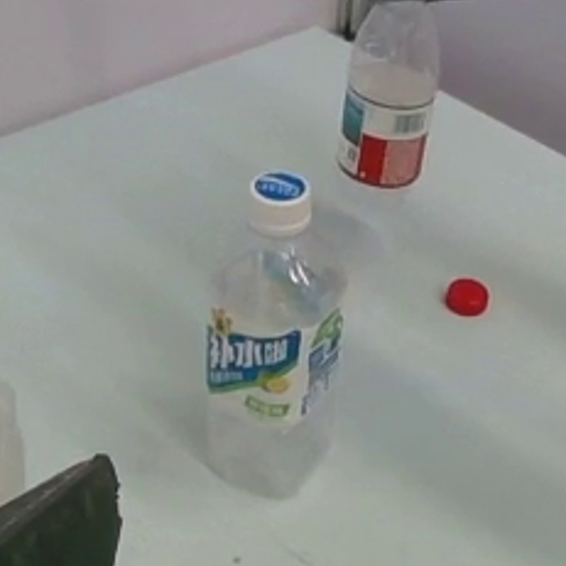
Prompt: Before I do anything, I need to know how wide the small bottle @ 278,324 is. [cm]
Response: 7.1

Prompt: When you look at this picture and think about how far things are from the camera, which would you say is nearer, the small bottle @ 278,324 or the label @ 381,135?
Response: small bottle

Prompt: Say the depth of the large bottle @ 395,55. [cm]
Response: 64.0

Prompt: How far would I have to move to get from the label @ 381,135 to the small bottle @ 278,324 in a straight line in cm?
Response: 23.6

